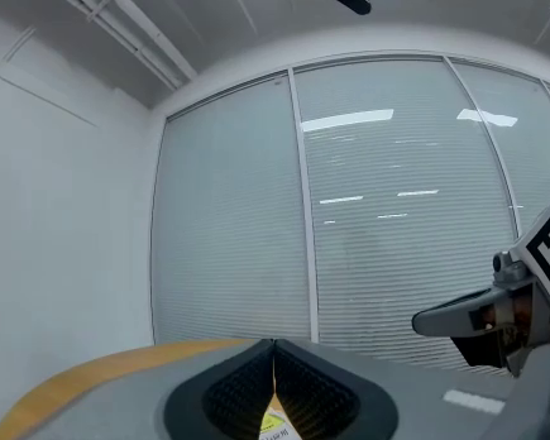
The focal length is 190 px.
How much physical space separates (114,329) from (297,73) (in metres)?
2.149

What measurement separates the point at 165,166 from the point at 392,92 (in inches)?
64.82

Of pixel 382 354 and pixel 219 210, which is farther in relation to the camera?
pixel 219 210

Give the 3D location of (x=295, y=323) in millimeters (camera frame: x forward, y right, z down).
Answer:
(816, 97, 487)

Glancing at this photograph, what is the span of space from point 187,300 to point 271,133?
1.135 m

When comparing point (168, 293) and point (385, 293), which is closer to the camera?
point (385, 293)

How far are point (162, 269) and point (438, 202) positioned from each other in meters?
1.639

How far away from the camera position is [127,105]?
55.36 inches

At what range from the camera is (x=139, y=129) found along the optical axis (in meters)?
1.523

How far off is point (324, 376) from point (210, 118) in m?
1.624

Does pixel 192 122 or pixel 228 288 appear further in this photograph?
pixel 192 122

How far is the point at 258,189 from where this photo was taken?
1058mm

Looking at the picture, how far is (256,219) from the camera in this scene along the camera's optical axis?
39.98 inches

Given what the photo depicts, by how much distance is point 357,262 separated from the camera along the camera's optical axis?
2.634 feet

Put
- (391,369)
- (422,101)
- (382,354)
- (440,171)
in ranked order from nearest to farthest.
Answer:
(391,369), (382,354), (440,171), (422,101)

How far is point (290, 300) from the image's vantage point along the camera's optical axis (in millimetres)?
852

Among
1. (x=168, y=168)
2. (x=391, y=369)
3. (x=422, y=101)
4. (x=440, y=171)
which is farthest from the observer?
(x=168, y=168)

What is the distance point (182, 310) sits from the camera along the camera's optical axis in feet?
3.355

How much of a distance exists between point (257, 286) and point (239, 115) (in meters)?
1.129

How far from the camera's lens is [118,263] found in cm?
109.1

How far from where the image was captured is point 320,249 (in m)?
0.867

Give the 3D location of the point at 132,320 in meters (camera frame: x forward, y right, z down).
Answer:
(1.041, -1.022, 0.681)

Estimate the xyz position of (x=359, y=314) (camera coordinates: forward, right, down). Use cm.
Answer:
(73.8, 38.1, 41.1)
